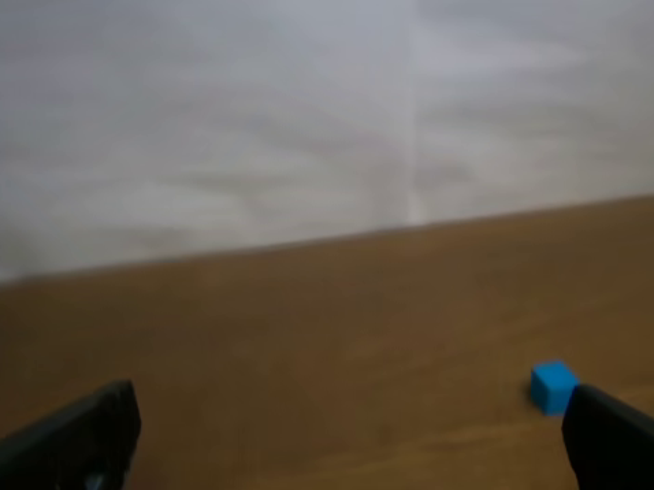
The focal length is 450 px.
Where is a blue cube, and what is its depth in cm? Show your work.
Position in the image: (554, 382)
Edge pixels: (555, 362), (555, 414)
Size in the image = 414 − 362 = 52 px
True size ≈ 4.3 cm
Depth = focal length × true size / size in the image = 450 × 4.3 / 52 = 37.2 cm
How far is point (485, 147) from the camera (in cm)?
66.9
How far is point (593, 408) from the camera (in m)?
0.086
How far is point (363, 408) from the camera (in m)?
0.374
